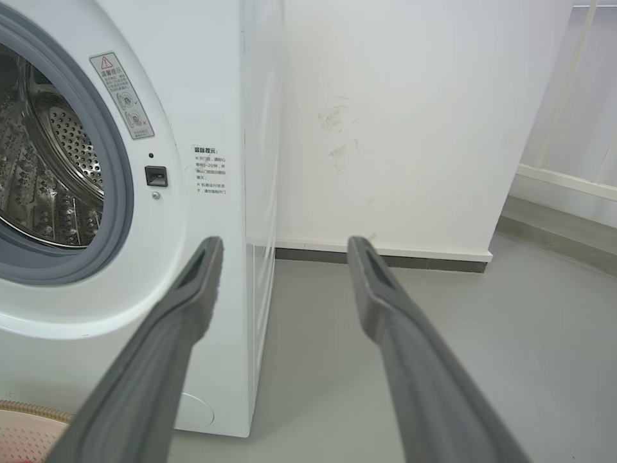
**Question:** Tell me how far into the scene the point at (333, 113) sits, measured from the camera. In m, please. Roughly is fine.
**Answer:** The camera is 0.86 m from the point at (333, 113).

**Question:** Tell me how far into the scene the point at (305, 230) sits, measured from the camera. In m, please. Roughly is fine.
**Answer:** The camera is 1.03 m from the point at (305, 230).

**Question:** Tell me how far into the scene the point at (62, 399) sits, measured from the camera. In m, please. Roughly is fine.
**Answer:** The camera is 0.50 m from the point at (62, 399).

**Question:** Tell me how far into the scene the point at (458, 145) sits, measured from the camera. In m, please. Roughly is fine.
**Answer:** The camera is 0.90 m from the point at (458, 145).

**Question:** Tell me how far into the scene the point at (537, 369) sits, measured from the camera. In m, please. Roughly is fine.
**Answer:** The camera is 0.74 m from the point at (537, 369).

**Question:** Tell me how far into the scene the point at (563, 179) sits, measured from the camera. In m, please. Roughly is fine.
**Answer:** The camera is 1.35 m from the point at (563, 179).

